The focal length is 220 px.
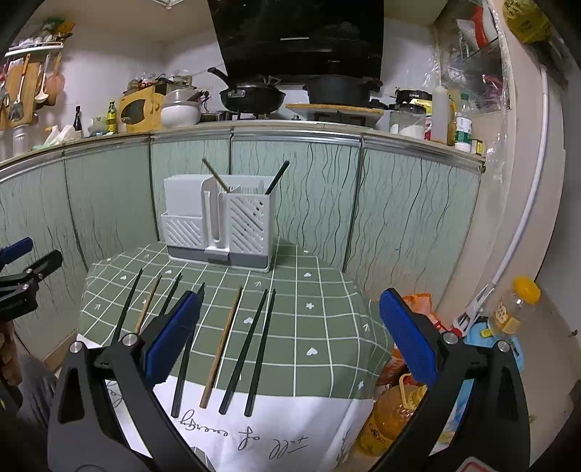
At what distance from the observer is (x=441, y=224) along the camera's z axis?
24.57 inches

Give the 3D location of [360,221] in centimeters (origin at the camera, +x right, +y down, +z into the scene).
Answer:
(23.6, -3.4, 70.1)

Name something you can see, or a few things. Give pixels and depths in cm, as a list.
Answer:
- counter (326, 309): 36.8 cm

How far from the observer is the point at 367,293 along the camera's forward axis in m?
0.788

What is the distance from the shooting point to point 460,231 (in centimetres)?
61.0

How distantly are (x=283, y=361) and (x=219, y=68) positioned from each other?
163.6 centimetres

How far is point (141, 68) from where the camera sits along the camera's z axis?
1013 mm

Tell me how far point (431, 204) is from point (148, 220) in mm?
1200

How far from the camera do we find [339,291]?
1.362 feet

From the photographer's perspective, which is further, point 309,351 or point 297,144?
point 297,144

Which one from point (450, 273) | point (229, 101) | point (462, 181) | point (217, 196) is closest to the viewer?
point (217, 196)

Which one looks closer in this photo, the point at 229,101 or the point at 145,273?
the point at 145,273

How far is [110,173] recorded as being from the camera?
0.668m

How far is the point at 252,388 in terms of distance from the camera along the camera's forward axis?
222mm

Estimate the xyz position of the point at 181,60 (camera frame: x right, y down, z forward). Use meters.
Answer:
(-0.816, -1.311, 1.183)

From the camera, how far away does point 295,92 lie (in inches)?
44.18

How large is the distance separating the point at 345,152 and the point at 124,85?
1513mm

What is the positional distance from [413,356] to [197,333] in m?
0.306
